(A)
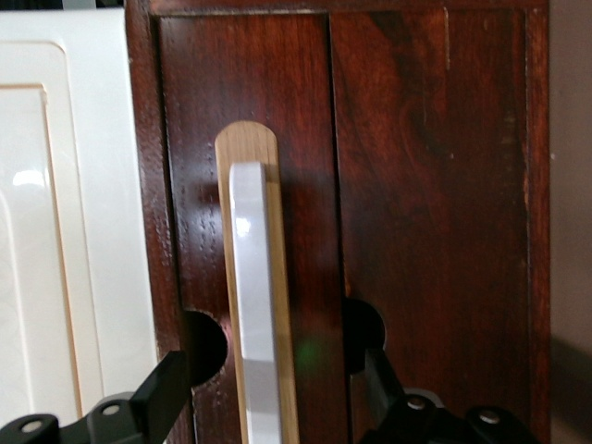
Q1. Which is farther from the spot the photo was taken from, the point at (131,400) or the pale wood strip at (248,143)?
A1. The pale wood strip at (248,143) is deeper.

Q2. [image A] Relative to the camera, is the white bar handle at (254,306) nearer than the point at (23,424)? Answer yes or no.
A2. No

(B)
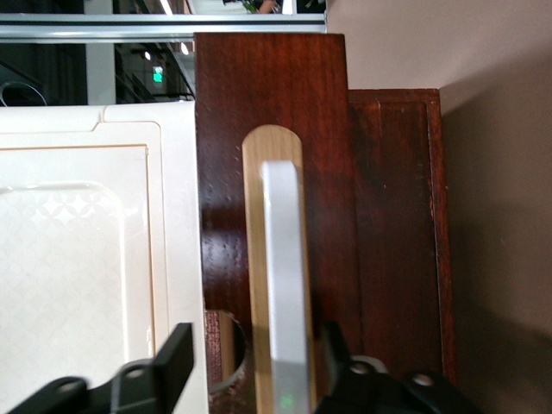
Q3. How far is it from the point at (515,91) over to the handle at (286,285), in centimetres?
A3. Around 18 centimeters.

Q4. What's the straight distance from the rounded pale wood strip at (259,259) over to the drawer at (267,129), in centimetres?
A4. The distance is about 6 centimeters.

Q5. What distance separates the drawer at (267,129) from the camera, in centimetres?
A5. I'd estimate 16 centimeters.

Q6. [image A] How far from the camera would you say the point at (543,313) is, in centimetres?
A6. It's about 18 centimeters away.

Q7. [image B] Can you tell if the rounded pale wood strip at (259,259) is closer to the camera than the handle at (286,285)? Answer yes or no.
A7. No

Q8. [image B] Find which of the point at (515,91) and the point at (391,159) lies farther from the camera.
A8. It would be the point at (391,159).

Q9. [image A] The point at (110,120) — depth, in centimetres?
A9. Its depth is about 16 centimeters.

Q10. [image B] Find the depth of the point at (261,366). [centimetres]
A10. The point at (261,366) sits about 16 centimeters away.

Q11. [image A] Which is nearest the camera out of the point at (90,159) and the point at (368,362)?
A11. The point at (368,362).

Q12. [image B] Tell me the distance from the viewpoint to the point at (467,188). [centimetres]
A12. Somewhere near 24 centimeters.

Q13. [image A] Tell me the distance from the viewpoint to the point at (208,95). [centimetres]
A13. Maybe 16 centimeters.

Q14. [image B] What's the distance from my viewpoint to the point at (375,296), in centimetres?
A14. Looks like 27 centimeters.

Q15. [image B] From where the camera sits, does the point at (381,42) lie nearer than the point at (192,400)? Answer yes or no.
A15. No

